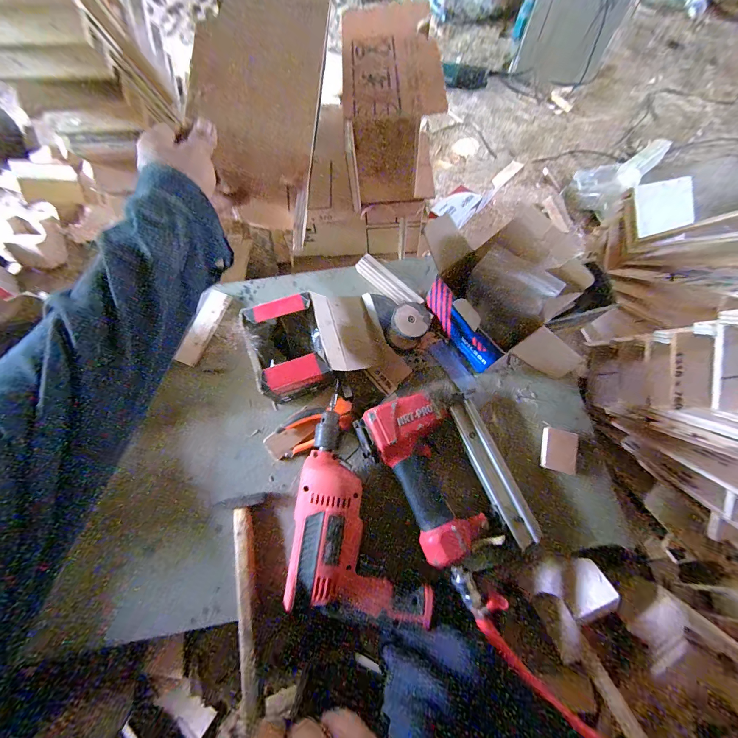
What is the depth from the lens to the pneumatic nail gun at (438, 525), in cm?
41.2
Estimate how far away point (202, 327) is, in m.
0.494
